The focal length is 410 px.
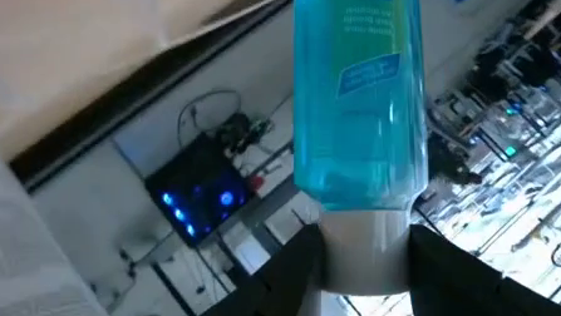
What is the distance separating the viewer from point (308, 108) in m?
0.099

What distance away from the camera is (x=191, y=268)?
317.3 cm

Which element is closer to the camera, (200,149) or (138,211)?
(200,149)

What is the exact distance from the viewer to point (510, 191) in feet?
12.888

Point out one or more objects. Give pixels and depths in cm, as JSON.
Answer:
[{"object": "blue toothpaste tube", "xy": [358, 82], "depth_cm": 9.6}]

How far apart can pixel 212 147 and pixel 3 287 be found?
2.233m

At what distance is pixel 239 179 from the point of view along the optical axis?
2323 mm

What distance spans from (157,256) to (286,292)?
3.302 metres

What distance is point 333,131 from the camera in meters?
0.096

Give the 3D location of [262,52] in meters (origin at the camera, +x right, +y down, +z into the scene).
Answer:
(-0.083, -0.537, 2.110)

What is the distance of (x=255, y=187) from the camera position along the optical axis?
101.37 inches

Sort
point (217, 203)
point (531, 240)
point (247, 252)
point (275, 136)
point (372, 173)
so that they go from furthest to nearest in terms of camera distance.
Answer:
point (531, 240)
point (247, 252)
point (275, 136)
point (217, 203)
point (372, 173)

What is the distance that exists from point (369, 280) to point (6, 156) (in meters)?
0.270

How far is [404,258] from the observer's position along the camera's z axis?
0.308ft

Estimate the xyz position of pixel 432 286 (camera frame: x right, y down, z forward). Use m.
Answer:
(0.031, 0.026, 0.079)

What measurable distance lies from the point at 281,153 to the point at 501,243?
8.786 ft

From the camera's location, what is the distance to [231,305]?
64 millimetres

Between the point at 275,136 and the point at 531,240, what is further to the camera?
the point at 531,240
